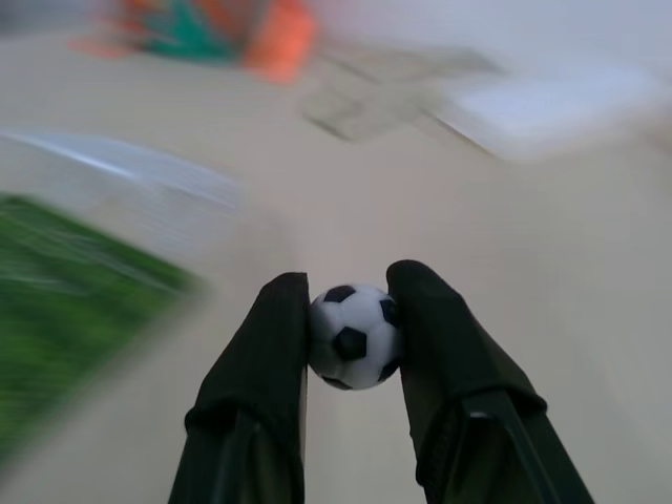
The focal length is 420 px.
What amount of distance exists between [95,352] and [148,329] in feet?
0.084

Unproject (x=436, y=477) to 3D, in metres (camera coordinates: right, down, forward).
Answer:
(0.017, 0.037, 0.066)

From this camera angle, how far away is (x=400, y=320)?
3.20 inches

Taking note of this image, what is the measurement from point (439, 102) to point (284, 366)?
17.25 inches

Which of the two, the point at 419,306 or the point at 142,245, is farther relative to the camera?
the point at 142,245

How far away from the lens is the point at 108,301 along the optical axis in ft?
0.730

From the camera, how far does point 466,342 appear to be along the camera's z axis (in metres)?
0.066

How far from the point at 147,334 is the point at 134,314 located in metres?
0.017

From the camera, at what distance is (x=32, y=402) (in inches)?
7.00

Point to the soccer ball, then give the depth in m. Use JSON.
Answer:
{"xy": [356, 336], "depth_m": 0.076}

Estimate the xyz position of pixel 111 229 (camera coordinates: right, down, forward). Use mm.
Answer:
(-142, -14, 269)

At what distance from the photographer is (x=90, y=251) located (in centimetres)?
25.2

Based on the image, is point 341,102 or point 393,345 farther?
point 341,102

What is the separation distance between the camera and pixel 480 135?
1.227 ft

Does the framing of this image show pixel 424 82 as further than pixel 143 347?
Yes

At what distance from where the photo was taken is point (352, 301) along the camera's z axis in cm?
8.0

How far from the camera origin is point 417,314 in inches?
3.01

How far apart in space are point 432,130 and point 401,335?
1.161 feet
